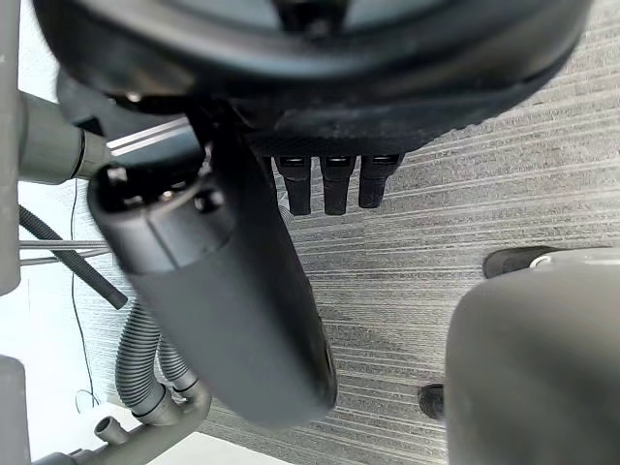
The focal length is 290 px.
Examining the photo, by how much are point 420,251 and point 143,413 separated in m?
0.565

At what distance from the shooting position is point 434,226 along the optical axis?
571 mm

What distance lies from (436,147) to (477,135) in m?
0.070

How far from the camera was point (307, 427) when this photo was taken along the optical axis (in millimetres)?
735

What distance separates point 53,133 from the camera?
28.5 cm

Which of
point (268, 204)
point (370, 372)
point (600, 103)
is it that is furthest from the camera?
point (370, 372)

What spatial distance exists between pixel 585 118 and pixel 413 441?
2.263 feet

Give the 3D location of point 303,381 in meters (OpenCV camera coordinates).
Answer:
(-0.003, 0.040, 0.082)

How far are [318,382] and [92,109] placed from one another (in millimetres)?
85

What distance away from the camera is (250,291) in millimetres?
63

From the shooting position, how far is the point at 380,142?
0.309 ft

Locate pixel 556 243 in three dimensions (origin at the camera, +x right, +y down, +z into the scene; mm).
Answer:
(407, 11, 486)

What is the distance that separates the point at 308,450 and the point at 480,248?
2.110 feet

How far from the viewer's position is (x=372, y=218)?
2.062 feet

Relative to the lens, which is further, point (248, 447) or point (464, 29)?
point (248, 447)

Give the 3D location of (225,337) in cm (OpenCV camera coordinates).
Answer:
(-2.0, 2.2, 6.5)

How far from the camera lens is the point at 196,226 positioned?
52 mm

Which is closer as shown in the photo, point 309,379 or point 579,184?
point 309,379

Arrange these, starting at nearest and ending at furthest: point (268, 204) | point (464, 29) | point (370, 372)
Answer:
point (464, 29), point (268, 204), point (370, 372)

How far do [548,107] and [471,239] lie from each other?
0.251 metres

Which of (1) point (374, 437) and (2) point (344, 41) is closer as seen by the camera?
(2) point (344, 41)

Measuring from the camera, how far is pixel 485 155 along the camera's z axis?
1.723 feet

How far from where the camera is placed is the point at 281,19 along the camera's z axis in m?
0.041
